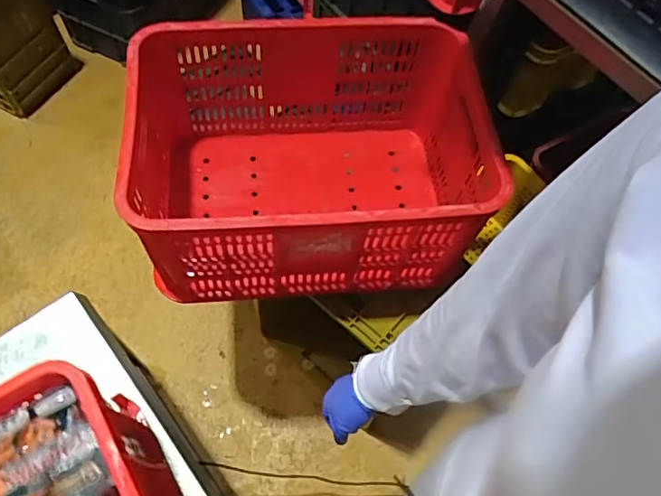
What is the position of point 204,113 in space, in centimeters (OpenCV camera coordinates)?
(-23.6, -25.3, 100.4)

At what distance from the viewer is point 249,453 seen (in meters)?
1.298

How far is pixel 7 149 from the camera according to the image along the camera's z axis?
1595 mm

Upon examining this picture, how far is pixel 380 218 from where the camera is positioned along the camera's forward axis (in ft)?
2.282

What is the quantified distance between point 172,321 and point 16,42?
0.918m

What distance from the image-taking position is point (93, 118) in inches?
67.26

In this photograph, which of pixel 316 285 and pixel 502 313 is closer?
pixel 502 313

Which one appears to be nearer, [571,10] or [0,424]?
[571,10]

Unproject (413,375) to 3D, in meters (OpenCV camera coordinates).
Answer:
(0.078, 0.120, 0.514)

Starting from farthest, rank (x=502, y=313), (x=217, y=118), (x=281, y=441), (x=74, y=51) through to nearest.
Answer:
(x=74, y=51)
(x=281, y=441)
(x=217, y=118)
(x=502, y=313)

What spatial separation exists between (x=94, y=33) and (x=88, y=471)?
5.005 feet

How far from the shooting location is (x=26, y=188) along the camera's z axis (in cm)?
155.4

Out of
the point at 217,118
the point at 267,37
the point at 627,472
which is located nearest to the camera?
the point at 627,472

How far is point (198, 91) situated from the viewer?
3.175 feet

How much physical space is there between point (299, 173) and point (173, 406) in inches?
26.85

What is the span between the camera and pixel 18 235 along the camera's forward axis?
1483 millimetres

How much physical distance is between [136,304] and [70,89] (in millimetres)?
798

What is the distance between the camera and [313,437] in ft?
4.259

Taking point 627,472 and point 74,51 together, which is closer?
point 627,472

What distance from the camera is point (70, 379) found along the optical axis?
24.82 inches

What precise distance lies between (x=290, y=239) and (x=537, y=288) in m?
0.430

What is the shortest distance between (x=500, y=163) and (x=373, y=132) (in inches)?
15.15

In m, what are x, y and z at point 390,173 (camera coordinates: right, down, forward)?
(0.113, -0.143, 1.028)
